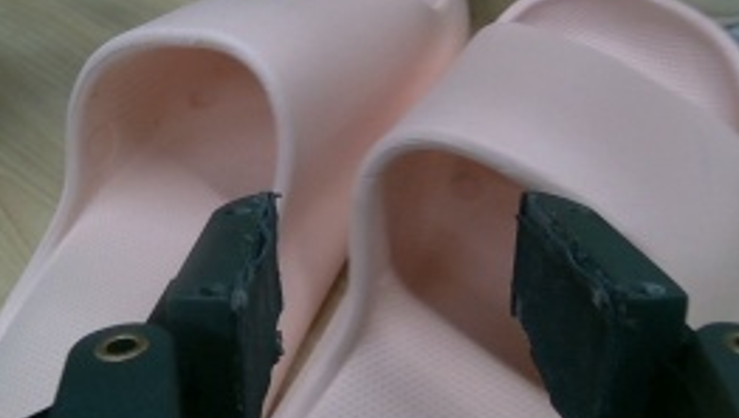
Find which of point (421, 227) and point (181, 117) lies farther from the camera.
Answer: Point (181, 117).
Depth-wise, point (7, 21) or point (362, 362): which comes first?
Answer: Point (362, 362).
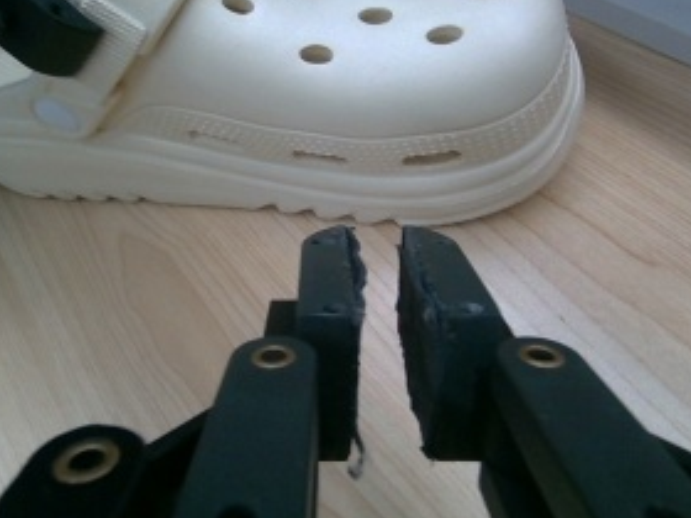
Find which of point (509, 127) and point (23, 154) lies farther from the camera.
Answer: Point (23, 154).
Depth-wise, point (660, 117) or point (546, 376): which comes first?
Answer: Point (546, 376).
